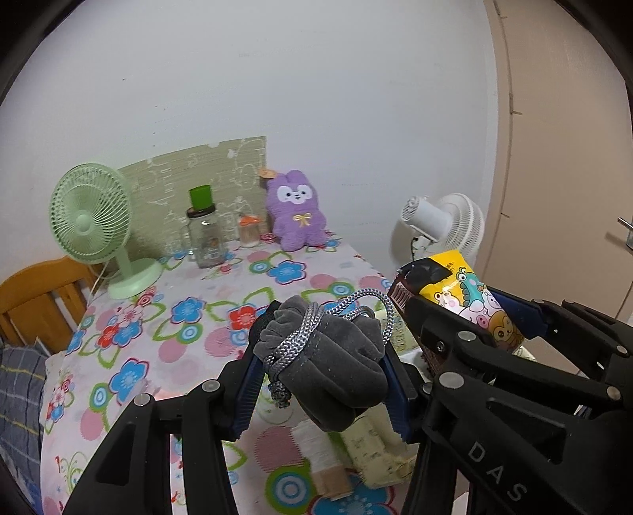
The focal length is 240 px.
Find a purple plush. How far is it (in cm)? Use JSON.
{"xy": [291, 197], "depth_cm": 58.7}
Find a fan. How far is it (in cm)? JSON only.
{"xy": [449, 224], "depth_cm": 70.0}
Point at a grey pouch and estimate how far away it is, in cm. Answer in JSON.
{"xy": [337, 378], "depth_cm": 8.5}
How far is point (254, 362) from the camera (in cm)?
8.9
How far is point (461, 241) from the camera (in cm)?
64.1
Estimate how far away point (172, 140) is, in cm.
47.5
